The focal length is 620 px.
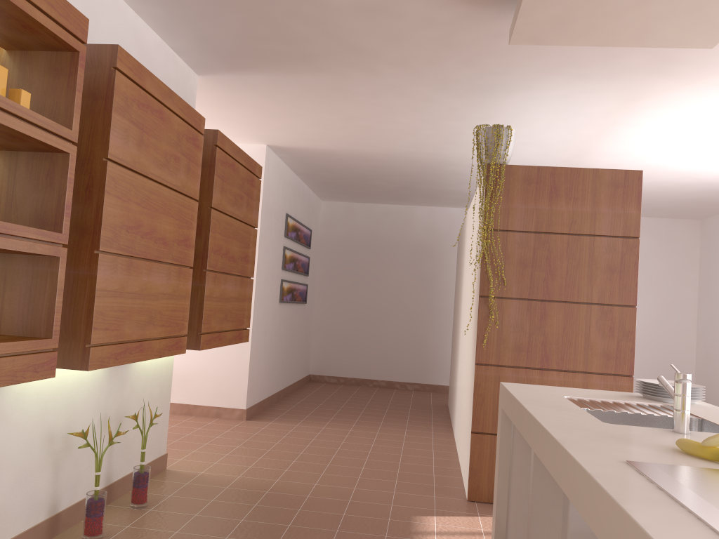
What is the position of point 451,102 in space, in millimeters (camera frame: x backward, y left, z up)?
(-4192, -617, 1123)

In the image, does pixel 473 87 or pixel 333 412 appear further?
pixel 333 412

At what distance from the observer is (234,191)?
12.2ft

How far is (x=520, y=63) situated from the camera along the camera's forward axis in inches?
136

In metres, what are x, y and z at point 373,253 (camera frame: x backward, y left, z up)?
(-8.54, -0.19, 0.22)

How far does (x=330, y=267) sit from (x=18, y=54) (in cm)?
659

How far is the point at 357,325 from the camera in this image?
850 centimetres

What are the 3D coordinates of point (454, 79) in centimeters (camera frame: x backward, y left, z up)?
(-377, -58, 115)

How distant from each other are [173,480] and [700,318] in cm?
694

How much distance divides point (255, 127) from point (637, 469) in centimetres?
438

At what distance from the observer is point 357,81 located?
392 centimetres

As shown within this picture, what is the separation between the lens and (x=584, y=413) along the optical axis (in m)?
2.04

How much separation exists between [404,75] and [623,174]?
4.67ft

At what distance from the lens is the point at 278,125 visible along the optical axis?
502 centimetres

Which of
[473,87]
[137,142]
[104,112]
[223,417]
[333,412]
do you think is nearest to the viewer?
[104,112]

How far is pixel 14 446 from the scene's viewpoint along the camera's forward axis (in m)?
2.42

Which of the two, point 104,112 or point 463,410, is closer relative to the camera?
point 104,112

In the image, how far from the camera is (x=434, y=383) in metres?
8.34

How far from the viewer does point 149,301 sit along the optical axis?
268 centimetres

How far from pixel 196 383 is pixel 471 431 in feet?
9.51

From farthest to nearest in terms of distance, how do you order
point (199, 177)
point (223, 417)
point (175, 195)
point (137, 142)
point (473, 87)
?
point (223, 417) > point (473, 87) > point (199, 177) > point (175, 195) > point (137, 142)

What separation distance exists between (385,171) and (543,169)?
293cm
